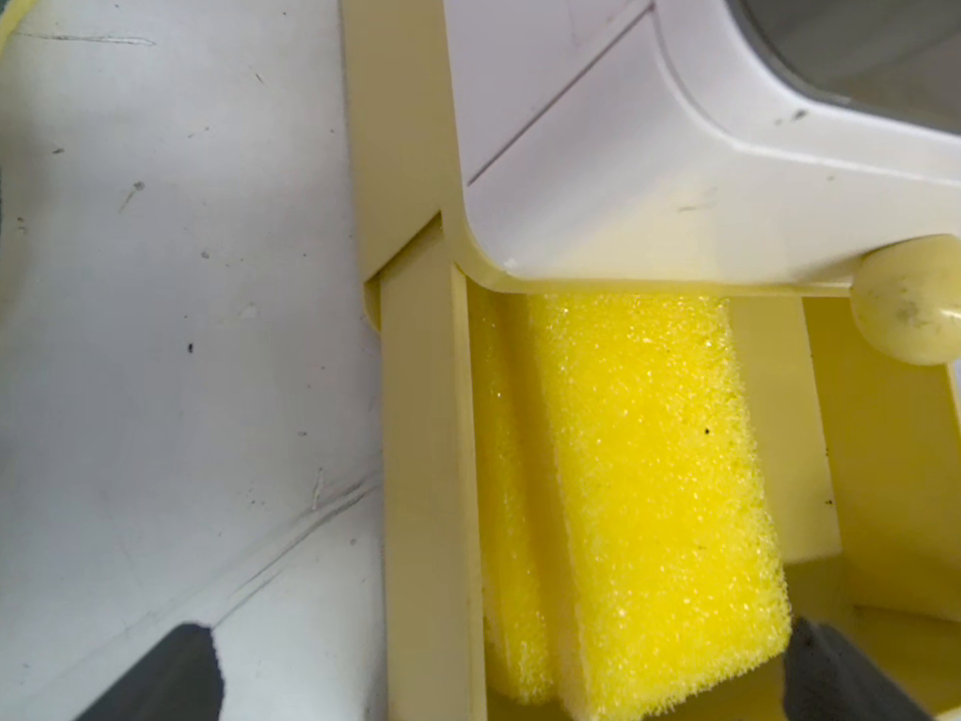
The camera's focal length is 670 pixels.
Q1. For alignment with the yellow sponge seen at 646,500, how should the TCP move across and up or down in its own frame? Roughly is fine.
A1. Shift 4 cm right and 4 cm down.

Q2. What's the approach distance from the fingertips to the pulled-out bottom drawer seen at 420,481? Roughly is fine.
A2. 7 cm along the approach axis.

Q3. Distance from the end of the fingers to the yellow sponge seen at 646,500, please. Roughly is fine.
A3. It measures 9 cm.

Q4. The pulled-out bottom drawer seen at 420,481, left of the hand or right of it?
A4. Left, I think.

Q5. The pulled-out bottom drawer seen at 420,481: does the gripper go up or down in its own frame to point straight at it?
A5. It's down in the gripper's frame.

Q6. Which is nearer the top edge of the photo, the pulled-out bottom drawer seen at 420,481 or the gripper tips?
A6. The pulled-out bottom drawer seen at 420,481 is nearer the top of the photo than the gripper tips.

